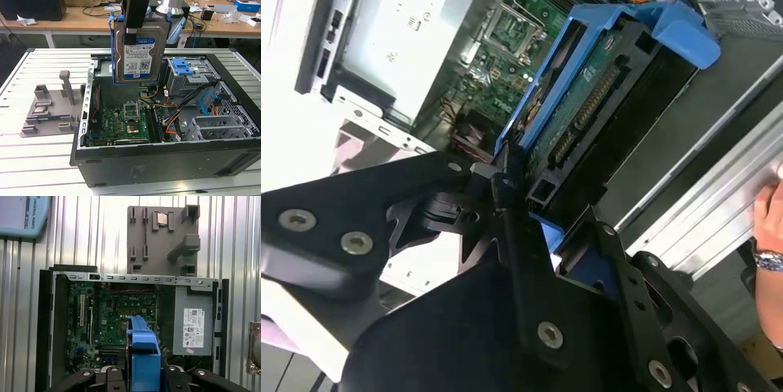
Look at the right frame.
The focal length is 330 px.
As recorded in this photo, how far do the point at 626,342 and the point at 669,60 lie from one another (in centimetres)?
8.5

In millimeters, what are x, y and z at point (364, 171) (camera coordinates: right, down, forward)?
(-42, -6, 87)

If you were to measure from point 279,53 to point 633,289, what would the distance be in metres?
0.546

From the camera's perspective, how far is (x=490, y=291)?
0.075m

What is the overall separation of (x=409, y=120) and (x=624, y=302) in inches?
11.07

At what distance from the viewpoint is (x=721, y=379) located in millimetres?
79

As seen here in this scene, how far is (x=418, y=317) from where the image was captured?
0.062 metres

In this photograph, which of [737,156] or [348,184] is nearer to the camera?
[348,184]

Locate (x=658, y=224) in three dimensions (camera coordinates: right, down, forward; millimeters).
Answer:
(233, 52, 547)

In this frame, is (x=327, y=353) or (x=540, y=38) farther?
(x=540, y=38)

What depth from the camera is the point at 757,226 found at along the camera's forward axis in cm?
51.7

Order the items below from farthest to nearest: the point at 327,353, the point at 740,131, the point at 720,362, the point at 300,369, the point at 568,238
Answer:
1. the point at 300,369
2. the point at 740,131
3. the point at 568,238
4. the point at 720,362
5. the point at 327,353

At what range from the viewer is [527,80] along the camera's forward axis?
0.414 m

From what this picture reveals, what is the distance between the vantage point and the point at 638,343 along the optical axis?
7.1cm

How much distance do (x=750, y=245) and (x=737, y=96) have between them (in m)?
0.433

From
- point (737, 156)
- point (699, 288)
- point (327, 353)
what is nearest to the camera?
point (327, 353)

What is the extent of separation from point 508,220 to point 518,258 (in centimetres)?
1.6

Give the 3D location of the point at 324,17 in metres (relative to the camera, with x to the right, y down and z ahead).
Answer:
(-0.158, -0.142, 0.257)

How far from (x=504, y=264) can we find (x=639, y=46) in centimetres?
8.0

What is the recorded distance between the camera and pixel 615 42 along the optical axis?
11.1cm

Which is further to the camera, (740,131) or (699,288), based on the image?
(699,288)

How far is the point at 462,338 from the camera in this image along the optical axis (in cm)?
6.2

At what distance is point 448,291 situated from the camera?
0.070 meters
